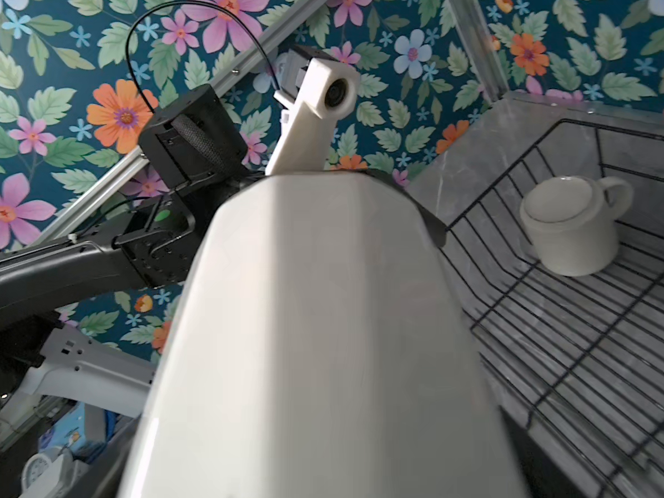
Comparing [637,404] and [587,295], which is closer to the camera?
[637,404]

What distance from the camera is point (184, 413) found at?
0.075 metres

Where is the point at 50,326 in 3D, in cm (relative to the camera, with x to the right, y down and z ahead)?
(-33.6, 8.4, 43.3)

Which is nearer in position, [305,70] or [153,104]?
[305,70]

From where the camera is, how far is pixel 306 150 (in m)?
0.251

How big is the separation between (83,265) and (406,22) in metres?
0.683

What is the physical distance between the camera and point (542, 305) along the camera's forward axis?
0.490 m

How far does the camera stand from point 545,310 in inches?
19.00

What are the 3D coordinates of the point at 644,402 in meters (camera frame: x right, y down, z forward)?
(0.292, 0.132, 0.383)

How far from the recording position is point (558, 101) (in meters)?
0.697

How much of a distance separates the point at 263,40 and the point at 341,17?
0.158 meters

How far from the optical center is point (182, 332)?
8.9 cm

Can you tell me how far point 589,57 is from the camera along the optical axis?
1.952 ft

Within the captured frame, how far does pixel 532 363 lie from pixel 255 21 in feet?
2.112

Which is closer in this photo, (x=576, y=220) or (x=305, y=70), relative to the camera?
(x=305, y=70)

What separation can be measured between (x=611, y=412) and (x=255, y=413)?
1.454ft

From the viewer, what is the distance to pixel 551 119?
2.229 ft
